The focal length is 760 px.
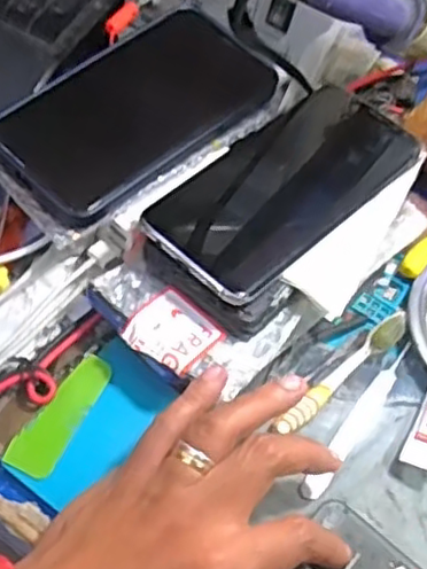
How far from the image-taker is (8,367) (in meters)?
0.382

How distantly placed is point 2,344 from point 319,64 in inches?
9.55

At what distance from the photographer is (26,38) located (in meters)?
0.491

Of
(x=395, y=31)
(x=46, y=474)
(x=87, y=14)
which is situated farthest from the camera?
(x=87, y=14)

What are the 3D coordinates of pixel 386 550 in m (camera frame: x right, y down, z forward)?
(0.083, 0.127, 0.356)

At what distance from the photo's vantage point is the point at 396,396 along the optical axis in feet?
1.350

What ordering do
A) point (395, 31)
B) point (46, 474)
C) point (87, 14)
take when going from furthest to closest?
point (87, 14)
point (395, 31)
point (46, 474)

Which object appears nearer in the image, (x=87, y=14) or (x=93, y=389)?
(x=93, y=389)

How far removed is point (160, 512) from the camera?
0.314 m

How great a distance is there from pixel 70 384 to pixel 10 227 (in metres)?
0.102

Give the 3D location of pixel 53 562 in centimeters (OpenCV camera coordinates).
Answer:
(-6.9, 12.0, 30.9)

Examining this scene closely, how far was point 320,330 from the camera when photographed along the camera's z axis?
0.424 meters

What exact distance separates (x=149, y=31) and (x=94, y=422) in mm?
229

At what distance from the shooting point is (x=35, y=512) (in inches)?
13.84

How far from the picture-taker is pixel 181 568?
0.968 ft

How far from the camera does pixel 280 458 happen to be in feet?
1.065

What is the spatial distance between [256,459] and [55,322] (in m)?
0.145

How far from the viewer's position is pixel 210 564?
29.5cm

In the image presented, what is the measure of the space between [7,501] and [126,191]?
0.171 m

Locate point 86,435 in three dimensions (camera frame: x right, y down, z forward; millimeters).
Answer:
(-64, 76, 371)

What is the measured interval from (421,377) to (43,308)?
8.19 inches

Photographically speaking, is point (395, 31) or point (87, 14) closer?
point (395, 31)
